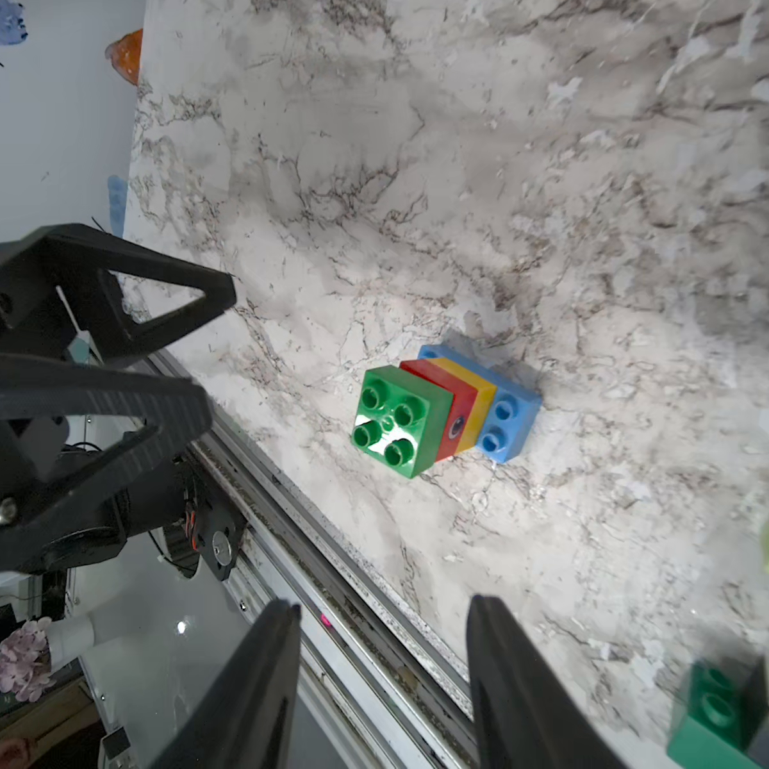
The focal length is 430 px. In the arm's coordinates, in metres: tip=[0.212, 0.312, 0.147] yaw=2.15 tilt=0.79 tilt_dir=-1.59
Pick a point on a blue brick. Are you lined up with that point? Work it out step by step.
Blue brick: at (516, 407)
Spot straight below the gripper: (567, 483)
Gap right in the image ~ -0.019 m
Gap up in the image ~ 0.034 m
Image right, in the arm's axes = (cos(yaw), sin(yaw)) = (cos(2.15), sin(2.15)) = (-0.547, 0.837)
Image up, in the arm's axes = (-sin(yaw), cos(yaw)) = (-0.837, -0.547)
Move = gap right * image right + gap up * image up = -0.019 * (-0.547, 0.837) + 0.034 * (-0.837, -0.547) = (-0.018, -0.035) m
Goal = tip + move = (0.212, 0.312) + (-0.018, -0.035) = (0.194, 0.277) m
Length of the move = sqrt((-0.018)**2 + (-0.035)**2) = 0.039 m
Lined up (within 0.02 m)? 0.039 >= 0.02, so no
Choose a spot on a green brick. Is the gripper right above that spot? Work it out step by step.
Green brick: at (404, 404)
Spot straight below the gripper: (567, 483)
Gap right in the image ~ -0.037 m
Gap up in the image ~ 0.039 m
Image right, in the arm's axes = (cos(yaw), sin(yaw)) = (cos(2.15), sin(2.15)) = (-0.547, 0.837)
Image up, in the arm's axes = (-sin(yaw), cos(yaw)) = (-0.837, -0.547)
Move = gap right * image right + gap up * image up = -0.037 * (-0.547, 0.837) + 0.039 * (-0.837, -0.547) = (-0.012, -0.052) m
Goal = tip + move = (0.212, 0.312) + (-0.012, -0.052) = (0.200, 0.260) m
Length of the move = sqrt((-0.012)**2 + (-0.052)**2) = 0.053 m
Lined up (within 0.02 m)? 0.053 >= 0.02, so no
